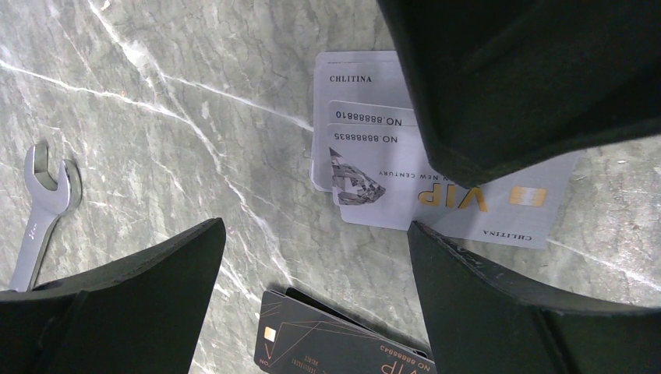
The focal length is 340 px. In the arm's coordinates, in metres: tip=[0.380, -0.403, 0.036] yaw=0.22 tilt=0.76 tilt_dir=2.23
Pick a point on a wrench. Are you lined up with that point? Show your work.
Wrench: pixel (56, 196)
Where the gripper would land if lowered straight down: (332, 216)
Error right in the image ~ -0.200 m
Error up in the image ~ -0.006 m (measured parallel to the ground, though from here the point appears above the landing spot)
Image right, in the arm's axes = (cos(yaw), sin(yaw)) = (cos(0.22), sin(0.22)) = (0.976, 0.218)
Image up, in the arm's axes = (-sin(yaw), cos(yaw)) = (-0.218, 0.976)
Move = error right * image right + error up * image up = -0.200 * (0.976, 0.218) + (-0.006) * (-0.218, 0.976) = (-0.194, -0.049) m
Target = tip + move = (0.380, -0.403) + (-0.194, -0.049) = (0.186, -0.452) m
Length of the move = sqrt((-0.194)**2 + (-0.049)**2) = 0.200 m
Lined up (within 0.02 m)? 0.200 >= 0.02, so no
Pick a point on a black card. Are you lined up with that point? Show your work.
Black card: pixel (310, 343)
Where the gripper would land if lowered straight down: (332, 216)
Error right in the image ~ -0.011 m
Error up in the image ~ -0.071 m
Image right, in the arm's axes = (cos(yaw), sin(yaw)) = (cos(0.22), sin(0.22)) = (0.976, 0.218)
Image up, in the arm's axes = (-sin(yaw), cos(yaw)) = (-0.218, 0.976)
Move = error right * image right + error up * image up = -0.011 * (0.976, 0.218) + (-0.071) * (-0.218, 0.976) = (0.005, -0.072) m
Target = tip + move = (0.380, -0.403) + (0.005, -0.072) = (0.385, -0.475) m
Length of the move = sqrt(0.005**2 + (-0.072)**2) = 0.072 m
Lined up (within 0.02 m)? 0.072 >= 0.02, so no
